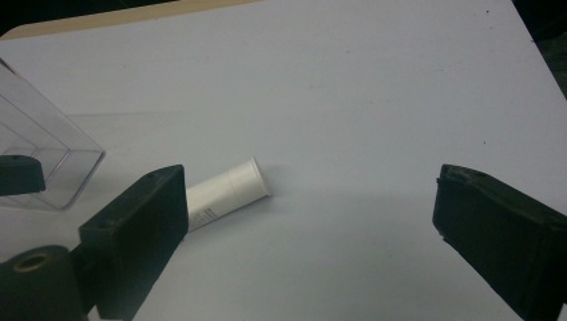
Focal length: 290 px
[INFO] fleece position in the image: Not in the image
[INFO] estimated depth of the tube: 6.8 inches
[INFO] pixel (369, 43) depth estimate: 10.3 inches
